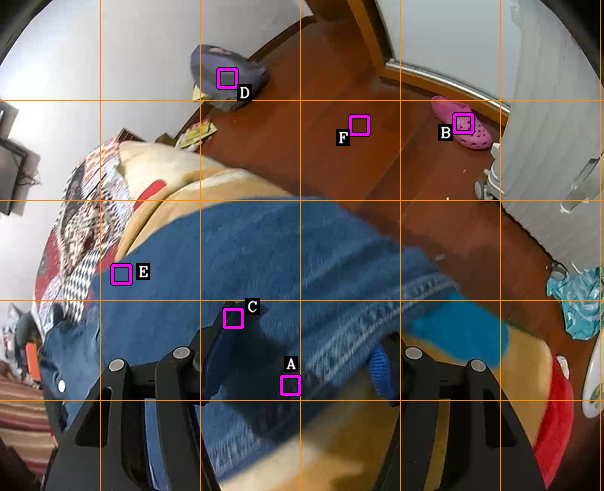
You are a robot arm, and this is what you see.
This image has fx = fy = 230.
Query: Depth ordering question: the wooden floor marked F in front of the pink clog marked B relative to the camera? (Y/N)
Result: N.
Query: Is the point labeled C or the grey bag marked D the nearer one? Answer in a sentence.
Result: The point labeled C is nearer the lens.
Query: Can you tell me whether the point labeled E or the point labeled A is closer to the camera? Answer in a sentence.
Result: The point labeled A is closer to the camera.
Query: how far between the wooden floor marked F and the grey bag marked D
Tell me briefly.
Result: approx 76.8 cm
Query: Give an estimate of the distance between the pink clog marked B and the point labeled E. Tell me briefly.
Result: 82.4 cm or so.
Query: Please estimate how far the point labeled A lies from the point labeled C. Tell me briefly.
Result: About 3.9 cm, straight-line.
